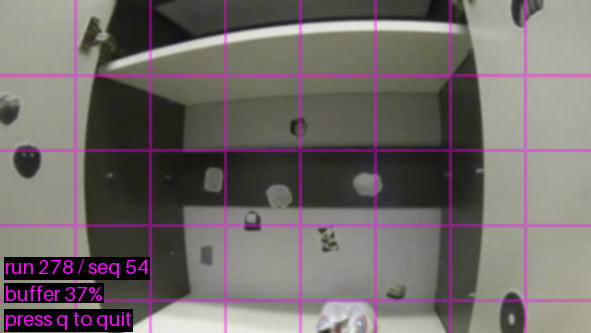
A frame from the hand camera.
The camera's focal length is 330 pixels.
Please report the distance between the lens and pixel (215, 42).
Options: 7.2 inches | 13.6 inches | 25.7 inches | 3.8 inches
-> 13.6 inches
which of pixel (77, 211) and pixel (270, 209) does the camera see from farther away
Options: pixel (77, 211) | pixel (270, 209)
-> pixel (270, 209)
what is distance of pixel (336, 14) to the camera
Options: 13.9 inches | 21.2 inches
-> 21.2 inches
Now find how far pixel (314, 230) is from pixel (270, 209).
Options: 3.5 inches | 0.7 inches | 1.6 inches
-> 3.5 inches
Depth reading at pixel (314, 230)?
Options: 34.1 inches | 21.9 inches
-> 21.9 inches
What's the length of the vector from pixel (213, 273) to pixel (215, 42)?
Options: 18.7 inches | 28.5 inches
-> 18.7 inches
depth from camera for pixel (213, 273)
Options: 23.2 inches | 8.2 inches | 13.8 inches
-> 23.2 inches
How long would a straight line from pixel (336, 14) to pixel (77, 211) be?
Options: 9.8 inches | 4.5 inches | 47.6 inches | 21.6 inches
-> 21.6 inches
